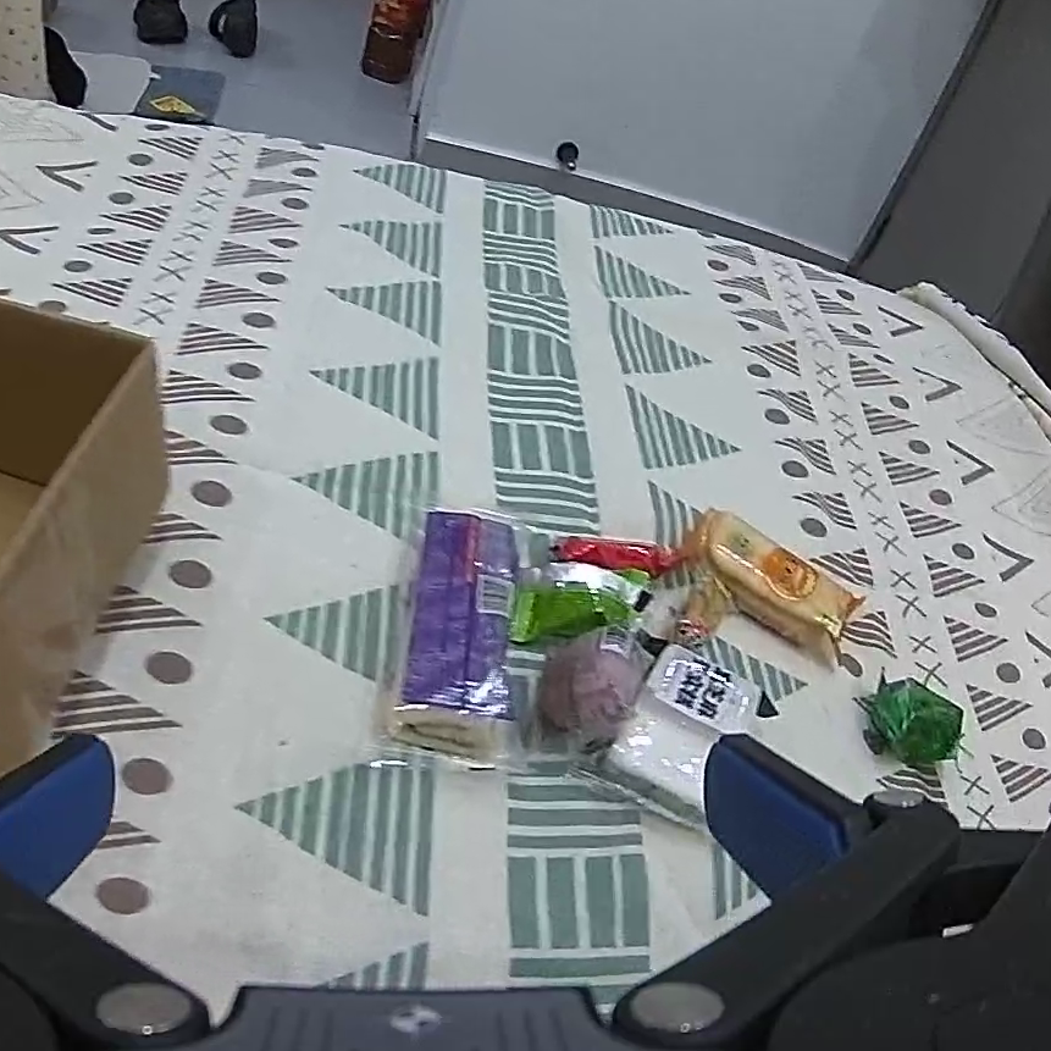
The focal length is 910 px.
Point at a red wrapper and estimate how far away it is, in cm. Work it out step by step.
Position in the image: (608, 553)
Endpoints: (554, 543), (677, 565)
Apparent size = √((677 - 554)² + (565 - 543)²) = 125 px
Real size ≈ 6.0 cm
Depth = focal length · real size / apparent size = 910 · 6.0 / 125 = 43.7 cm
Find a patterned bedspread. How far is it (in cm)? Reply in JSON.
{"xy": [400, 346], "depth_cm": 51.7}
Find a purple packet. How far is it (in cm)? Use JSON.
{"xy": [455, 626], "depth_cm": 35.6}
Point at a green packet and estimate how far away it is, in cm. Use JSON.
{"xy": [565, 608], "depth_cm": 38.8}
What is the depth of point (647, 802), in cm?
34.0
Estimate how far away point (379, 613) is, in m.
0.38
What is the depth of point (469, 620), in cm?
36.0
